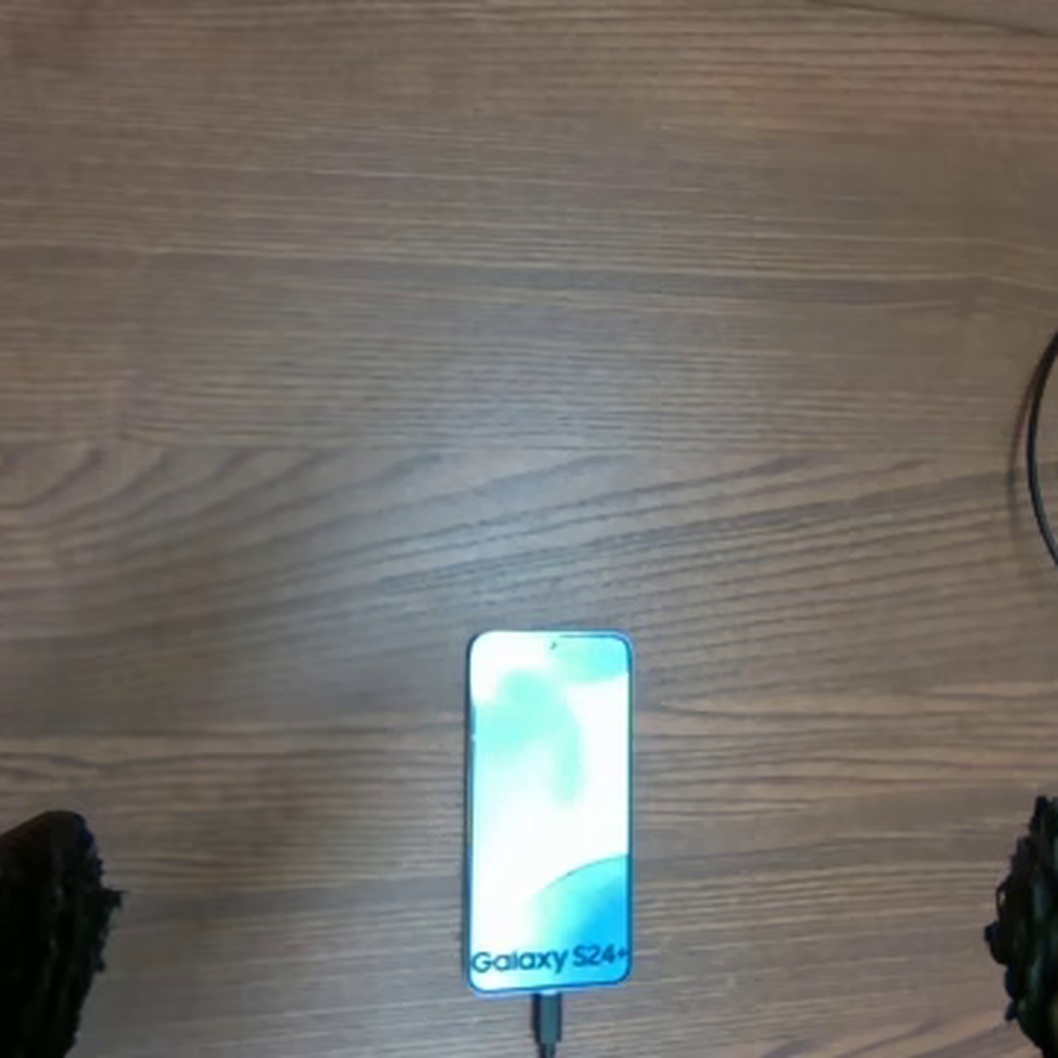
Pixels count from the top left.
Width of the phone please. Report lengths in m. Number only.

0.074

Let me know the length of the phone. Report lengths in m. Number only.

0.157

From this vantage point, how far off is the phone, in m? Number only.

0.439

